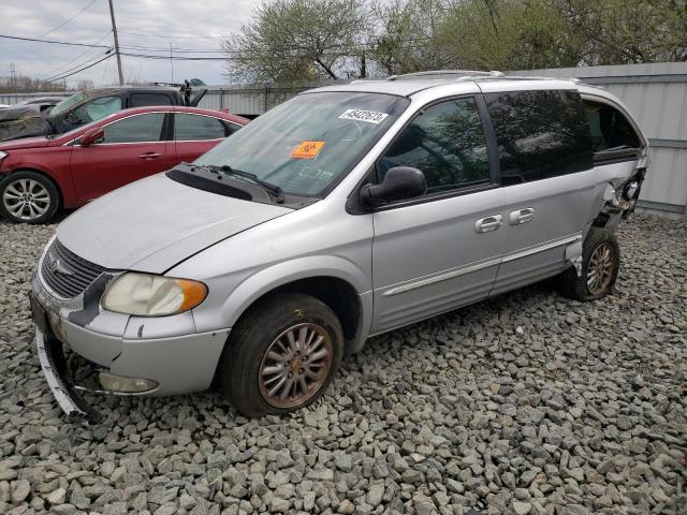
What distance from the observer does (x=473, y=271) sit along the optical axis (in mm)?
3553

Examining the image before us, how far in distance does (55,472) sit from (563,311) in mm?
3715

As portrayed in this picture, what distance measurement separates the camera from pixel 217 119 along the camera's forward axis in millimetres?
7715

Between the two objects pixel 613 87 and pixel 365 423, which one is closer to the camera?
pixel 365 423

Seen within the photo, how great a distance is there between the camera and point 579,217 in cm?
418

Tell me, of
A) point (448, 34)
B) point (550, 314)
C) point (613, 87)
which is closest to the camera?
point (550, 314)

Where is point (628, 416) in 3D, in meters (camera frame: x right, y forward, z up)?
(1.62, 3.09, -0.90)

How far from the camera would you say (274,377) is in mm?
2814

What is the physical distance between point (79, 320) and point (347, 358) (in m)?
1.68

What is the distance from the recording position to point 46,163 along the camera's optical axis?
668cm

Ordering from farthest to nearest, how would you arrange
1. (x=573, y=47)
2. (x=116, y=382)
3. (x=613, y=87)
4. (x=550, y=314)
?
1. (x=573, y=47)
2. (x=613, y=87)
3. (x=550, y=314)
4. (x=116, y=382)

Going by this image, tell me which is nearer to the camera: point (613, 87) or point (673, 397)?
point (673, 397)

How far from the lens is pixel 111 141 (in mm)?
7035

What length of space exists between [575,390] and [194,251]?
2.42 meters

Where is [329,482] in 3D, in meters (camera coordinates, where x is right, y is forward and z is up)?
(-0.07, 2.53, -1.04)

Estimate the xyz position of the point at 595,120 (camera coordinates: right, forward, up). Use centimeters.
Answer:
(209, 454, 114)

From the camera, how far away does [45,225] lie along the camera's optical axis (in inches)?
268

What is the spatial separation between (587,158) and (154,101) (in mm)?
6800

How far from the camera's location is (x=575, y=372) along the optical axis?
3.56 m

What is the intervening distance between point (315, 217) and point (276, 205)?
8.8 inches

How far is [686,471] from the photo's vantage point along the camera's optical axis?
2654mm

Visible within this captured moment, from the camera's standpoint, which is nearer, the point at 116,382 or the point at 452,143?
the point at 116,382

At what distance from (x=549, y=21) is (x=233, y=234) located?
11.3 meters
